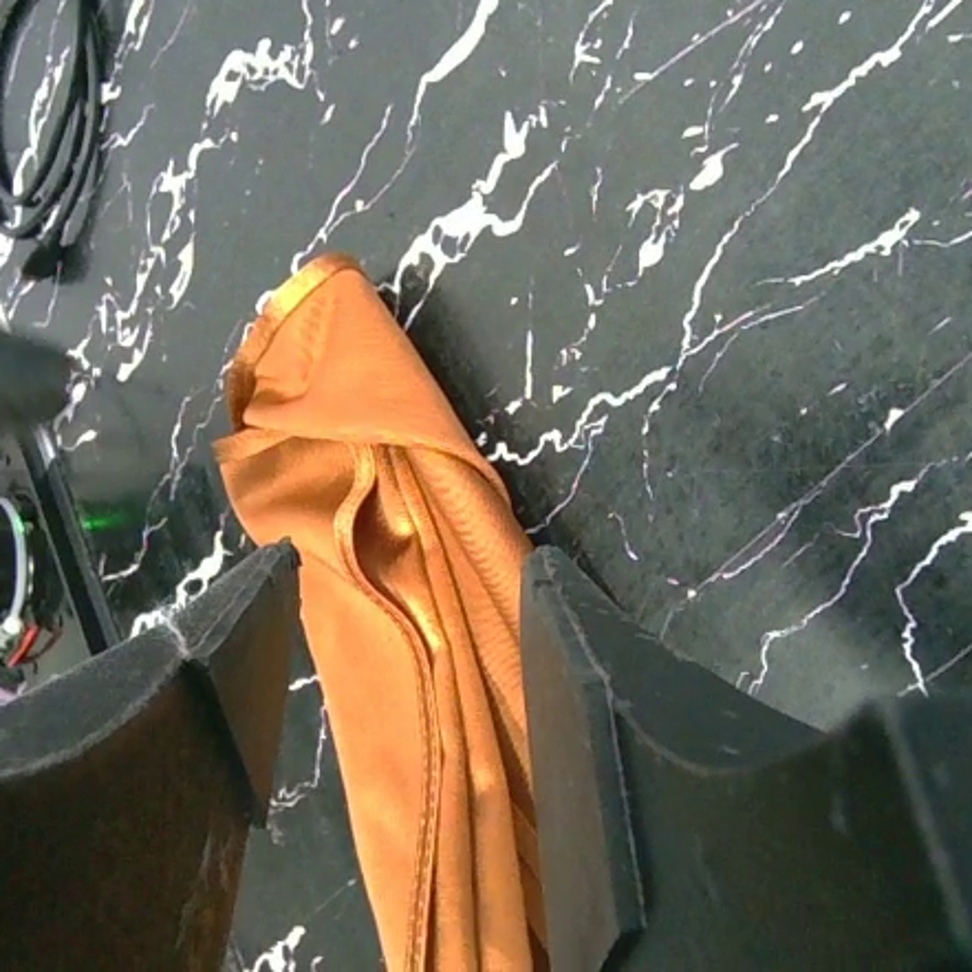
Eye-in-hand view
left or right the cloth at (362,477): Left
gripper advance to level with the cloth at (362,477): 92 millimetres
